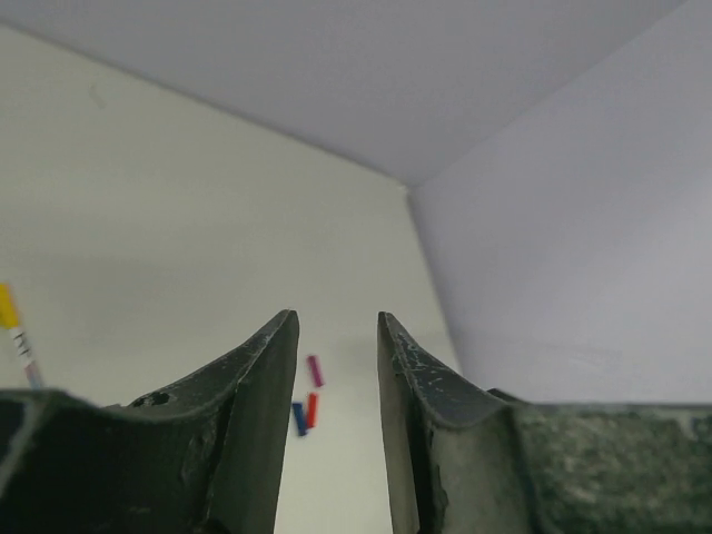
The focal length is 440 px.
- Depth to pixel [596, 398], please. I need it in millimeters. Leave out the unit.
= 699
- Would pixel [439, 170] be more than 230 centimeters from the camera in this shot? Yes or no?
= No
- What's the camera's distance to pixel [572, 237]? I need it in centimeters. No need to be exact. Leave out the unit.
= 76
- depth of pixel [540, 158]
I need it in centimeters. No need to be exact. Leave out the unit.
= 81
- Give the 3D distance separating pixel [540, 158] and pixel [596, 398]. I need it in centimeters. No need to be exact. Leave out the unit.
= 44
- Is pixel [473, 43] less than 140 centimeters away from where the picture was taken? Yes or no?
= Yes
